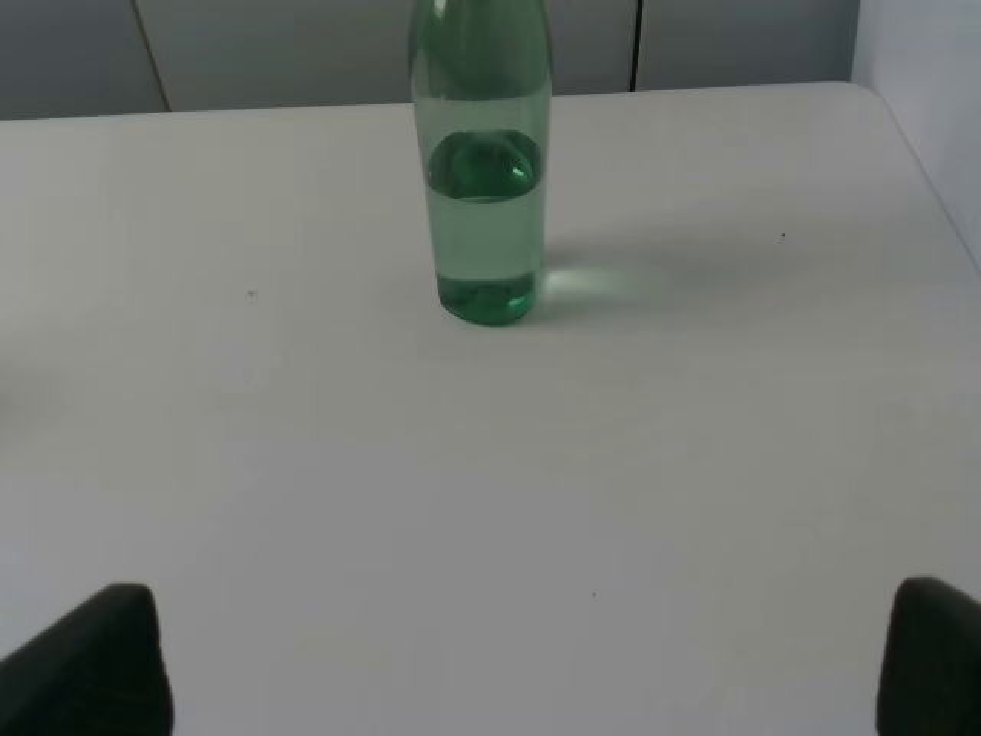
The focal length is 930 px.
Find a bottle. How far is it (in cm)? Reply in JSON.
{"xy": [479, 52], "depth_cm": 40.5}
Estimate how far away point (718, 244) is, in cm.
57.2
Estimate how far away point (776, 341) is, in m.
0.516
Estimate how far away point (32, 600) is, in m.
0.414
